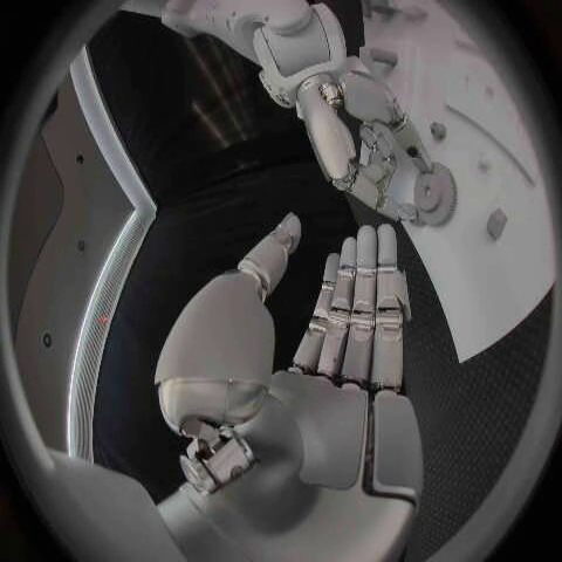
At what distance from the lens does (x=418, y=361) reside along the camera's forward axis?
0.671ft

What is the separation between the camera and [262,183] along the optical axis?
1335 mm

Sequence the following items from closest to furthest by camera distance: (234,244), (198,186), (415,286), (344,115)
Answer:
1. (415,286)
2. (344,115)
3. (234,244)
4. (198,186)

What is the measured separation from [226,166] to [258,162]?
1.012ft

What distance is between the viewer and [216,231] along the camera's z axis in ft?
3.703

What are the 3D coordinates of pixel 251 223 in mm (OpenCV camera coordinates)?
(-237, -335, 1114)

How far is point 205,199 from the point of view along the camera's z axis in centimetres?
136.6

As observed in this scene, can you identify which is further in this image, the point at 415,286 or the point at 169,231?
the point at 169,231

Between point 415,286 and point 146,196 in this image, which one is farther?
point 146,196

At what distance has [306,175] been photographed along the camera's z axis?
4.353 ft

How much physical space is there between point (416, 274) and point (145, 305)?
1.433 m

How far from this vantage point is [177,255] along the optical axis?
1.077 metres

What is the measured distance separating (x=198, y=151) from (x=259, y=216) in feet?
2.608

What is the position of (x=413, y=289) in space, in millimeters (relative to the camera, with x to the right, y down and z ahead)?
(219, 12, 218)

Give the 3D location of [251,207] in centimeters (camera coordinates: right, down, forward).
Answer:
(-25.8, -46.0, 119.4)

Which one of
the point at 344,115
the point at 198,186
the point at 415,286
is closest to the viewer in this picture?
the point at 415,286

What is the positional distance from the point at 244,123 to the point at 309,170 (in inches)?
26.64

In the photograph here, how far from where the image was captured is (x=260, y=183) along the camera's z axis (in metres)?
1.344

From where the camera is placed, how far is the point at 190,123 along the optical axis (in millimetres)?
913

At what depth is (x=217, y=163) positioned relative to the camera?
1286 millimetres

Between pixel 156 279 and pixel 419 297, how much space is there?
4.758ft

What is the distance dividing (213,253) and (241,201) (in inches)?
17.94

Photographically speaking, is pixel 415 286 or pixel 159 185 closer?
pixel 415 286
